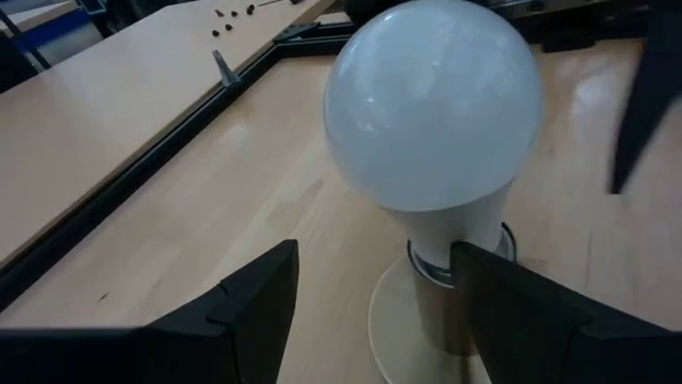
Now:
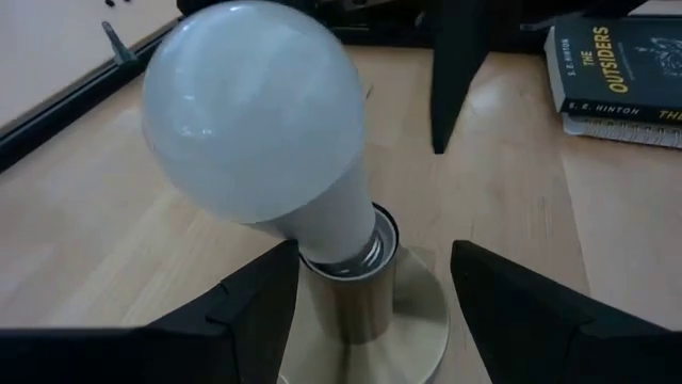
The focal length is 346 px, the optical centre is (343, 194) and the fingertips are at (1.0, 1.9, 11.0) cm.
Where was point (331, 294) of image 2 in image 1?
[439, 302]
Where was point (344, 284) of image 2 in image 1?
[451, 292]
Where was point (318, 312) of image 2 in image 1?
[424, 320]
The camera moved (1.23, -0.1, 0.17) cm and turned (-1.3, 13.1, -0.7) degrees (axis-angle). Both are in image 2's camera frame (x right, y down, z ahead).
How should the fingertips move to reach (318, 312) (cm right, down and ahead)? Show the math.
In image 1: (424, 320)
Lens distortion: small
Without the rotation = (424, 320) rotated by (1.3, -13.1, 0.7) degrees = (342, 309)
Shift in x = 342 - 318 = 24 px
Pixels from centre = 342 - 343 = -1 px
Depth = (focal length * move right - pixels from centre * move ahead) / shift = (346 * 1.23 - (-1) * 0.17) / 24 = (425.58 - (-0.17)) / 24 = 425.75 / 24 = 17.7 cm
Right of the camera = (x - centre x) * depth / focal length = (318 - 343) * 17.7 / 346 = -1.3 cm
Down from the camera = (y - centre y) * depth / focal length = (312 - 194) * 17.7 / 346 = 6.0 cm
From the fingertips = (right, down, depth) - fingertips = (-1.3, 6.0, 17.7) - (1.0, 1.9, 11.0) = (-2.3, 4.1, 6.7) cm
Between the fingers? no
